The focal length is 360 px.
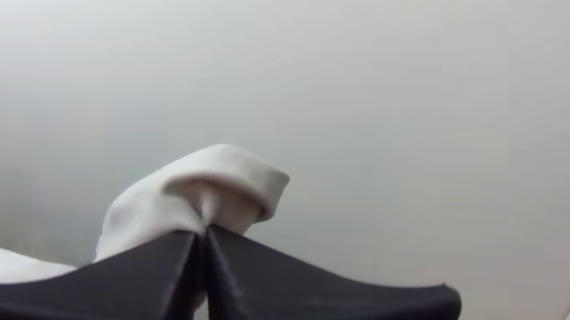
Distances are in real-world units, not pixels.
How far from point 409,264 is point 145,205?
0.615 m

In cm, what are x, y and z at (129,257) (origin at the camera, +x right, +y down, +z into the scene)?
(-3.0, 2.0, 6.6)

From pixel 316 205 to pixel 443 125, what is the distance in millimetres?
253

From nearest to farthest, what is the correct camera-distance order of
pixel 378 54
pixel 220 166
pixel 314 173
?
pixel 220 166, pixel 378 54, pixel 314 173

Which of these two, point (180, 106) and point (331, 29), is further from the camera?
point (180, 106)

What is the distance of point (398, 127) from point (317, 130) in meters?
0.132

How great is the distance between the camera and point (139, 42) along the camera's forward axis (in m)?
0.594

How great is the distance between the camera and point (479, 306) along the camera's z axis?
0.622m

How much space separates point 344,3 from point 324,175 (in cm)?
27.9

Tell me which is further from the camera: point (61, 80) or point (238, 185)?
point (61, 80)

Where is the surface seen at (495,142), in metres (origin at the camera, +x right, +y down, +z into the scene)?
(0.363, -0.024, 0.544)

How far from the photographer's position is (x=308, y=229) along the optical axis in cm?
63.4

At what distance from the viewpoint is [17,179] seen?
72.8 centimetres

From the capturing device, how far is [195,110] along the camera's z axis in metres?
0.611

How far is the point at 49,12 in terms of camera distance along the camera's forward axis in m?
0.604

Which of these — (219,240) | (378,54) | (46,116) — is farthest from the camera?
(46,116)

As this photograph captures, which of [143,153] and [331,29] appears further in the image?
[143,153]

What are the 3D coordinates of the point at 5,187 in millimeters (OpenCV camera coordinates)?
(-718, 84, 742)

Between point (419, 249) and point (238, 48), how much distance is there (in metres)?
0.471

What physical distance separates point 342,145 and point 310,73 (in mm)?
125

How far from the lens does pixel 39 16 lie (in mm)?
609

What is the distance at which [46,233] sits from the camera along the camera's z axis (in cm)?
74.9

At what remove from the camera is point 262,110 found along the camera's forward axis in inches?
23.33
